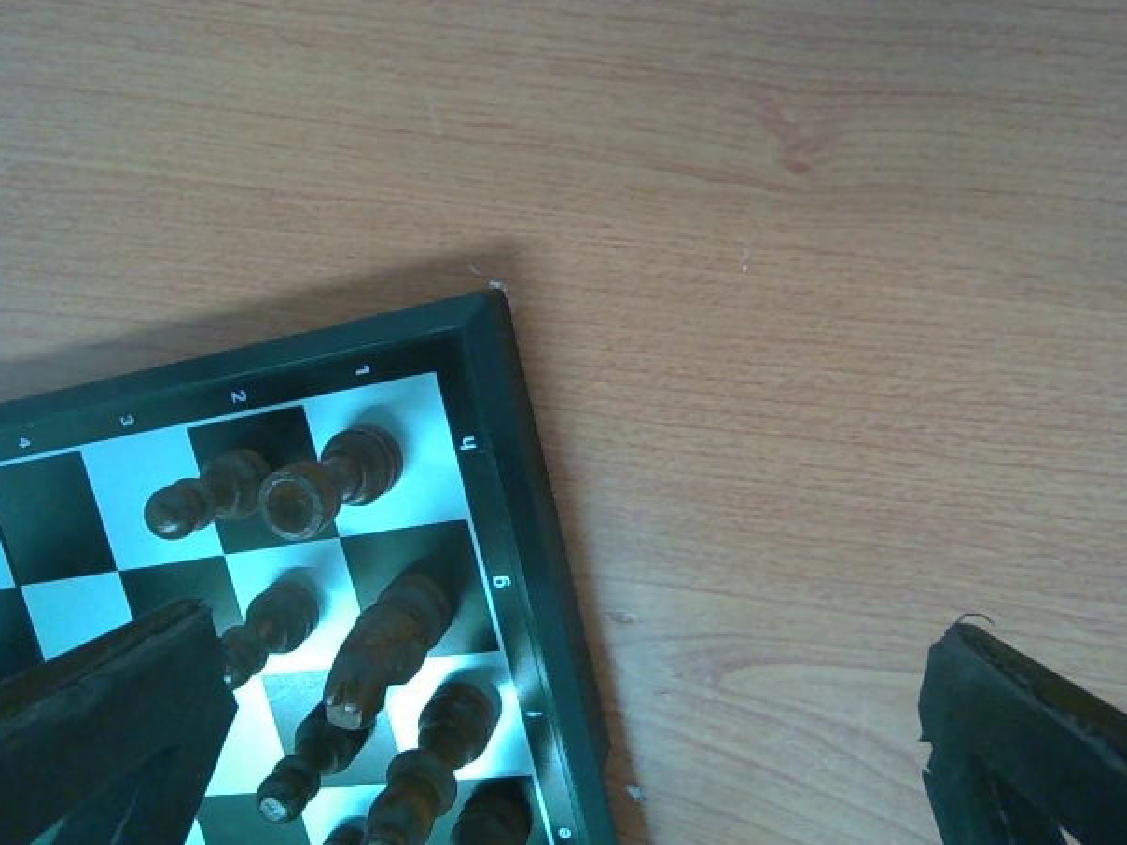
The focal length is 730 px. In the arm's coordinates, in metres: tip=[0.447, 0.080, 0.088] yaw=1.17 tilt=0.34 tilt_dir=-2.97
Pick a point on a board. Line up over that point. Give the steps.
Board: pixel (71, 564)
Where the gripper would land: (642, 493)
Gap right in the image ≈ -0.141 m
Gap up in the image ≈ -0.024 m
Image right, in the arm's axes = (cos(yaw), sin(yaw)) = (cos(1.17), sin(1.17)) = (0.390, 0.921)
Image up, in the arm's axes = (-sin(yaw), cos(yaw)) = (-0.921, 0.390)
Move = gap right × image right + gap up × image up = -0.141 × (0.390, 0.921) + (-0.024) × (-0.921, 0.390) = (-0.033, -0.139) m
New position = tip + move = (0.447, 0.080) + (-0.033, -0.139) = (0.414, -0.059) m
Distance to move = √((-0.033)² + (-0.139)²) = 0.143 m
Lined up to begin with (within 0.02 m)? 0.143 ≥ 0.02, so no
